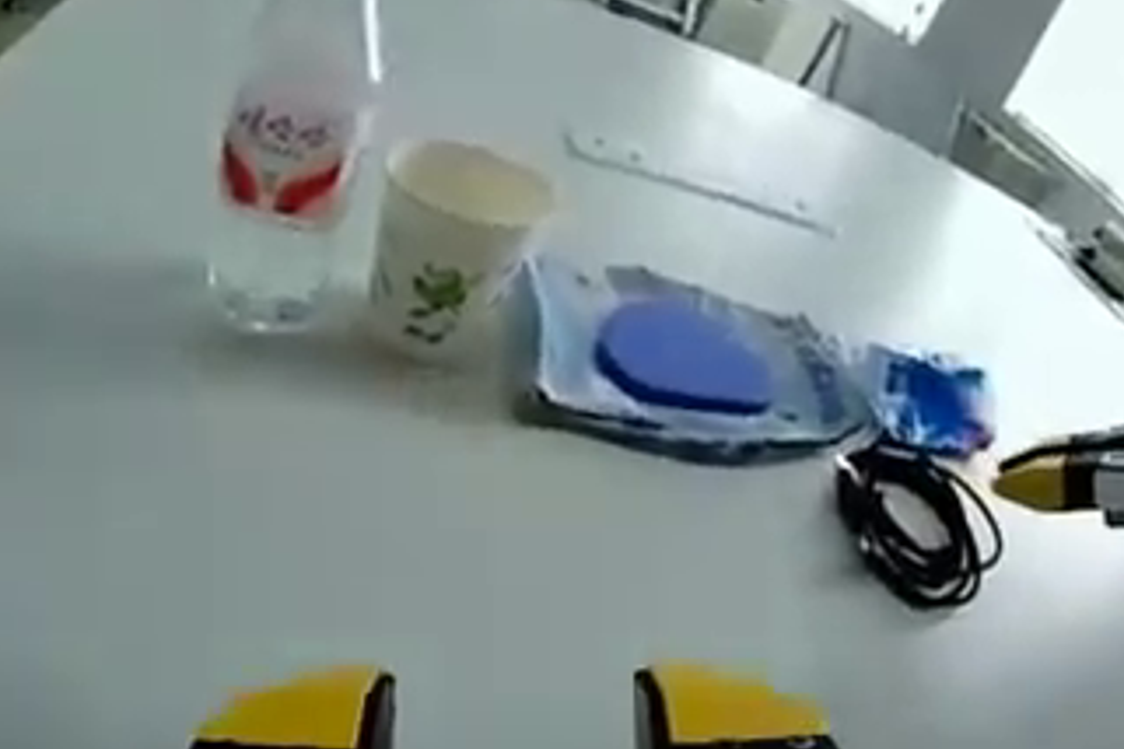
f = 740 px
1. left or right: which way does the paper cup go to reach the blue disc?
right
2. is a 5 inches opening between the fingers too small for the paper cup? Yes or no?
no
